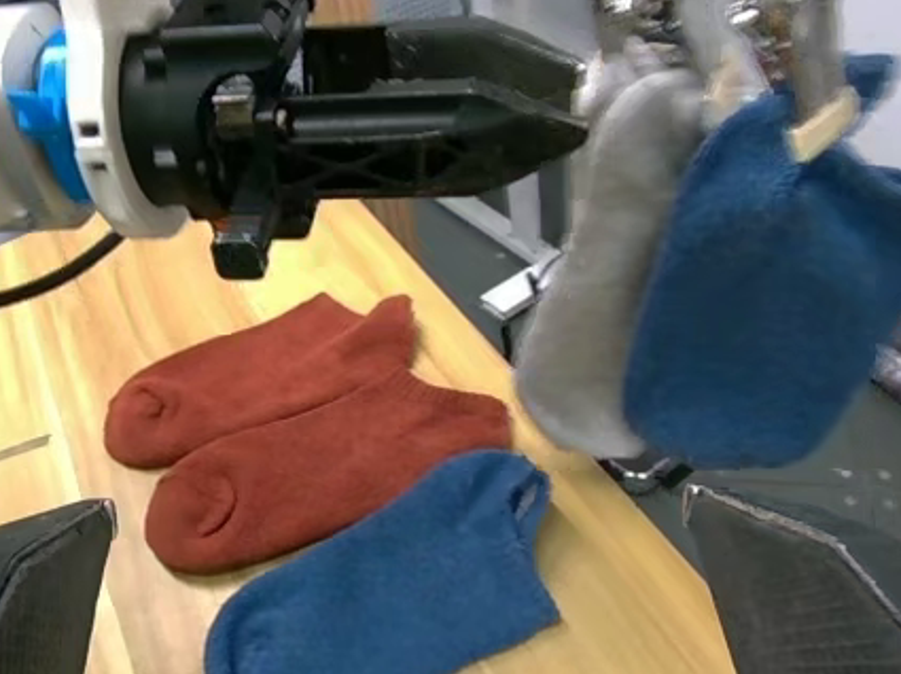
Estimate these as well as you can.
Question: Which side edge, left or right, could the blue sock located at (791, 265) reach only after the longer sideways trip?
1. left
2. right
Answer: 1

Question: An arm moving in from the image's left side grabs the first object it reaches horizontally. Which is it, the light grey sock located at (645, 138) or the blue sock located at (791, 265)?
1. the light grey sock
2. the blue sock
Answer: 1

